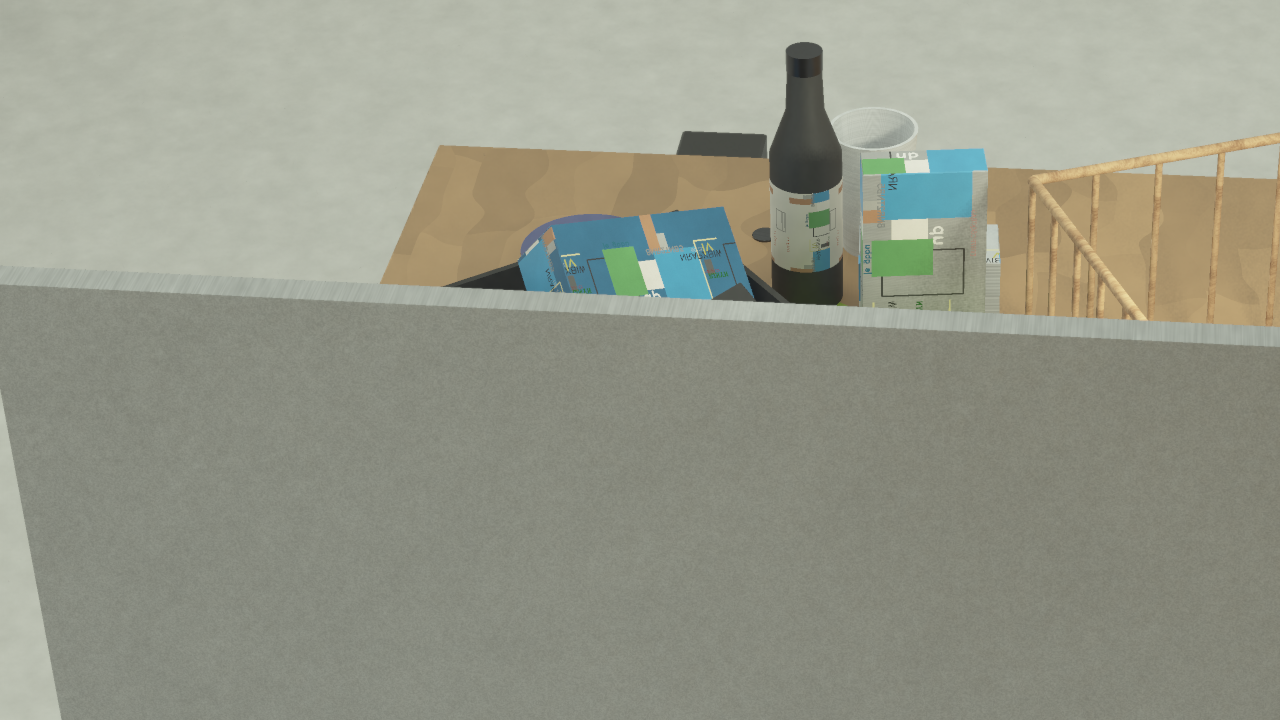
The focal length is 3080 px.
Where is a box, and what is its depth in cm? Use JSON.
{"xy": [923, 229], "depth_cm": 241.4}
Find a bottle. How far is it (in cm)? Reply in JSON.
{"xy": [806, 188], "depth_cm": 251.6}
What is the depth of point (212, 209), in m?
4.60
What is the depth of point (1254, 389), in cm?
166.0
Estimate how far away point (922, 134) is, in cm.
470.0
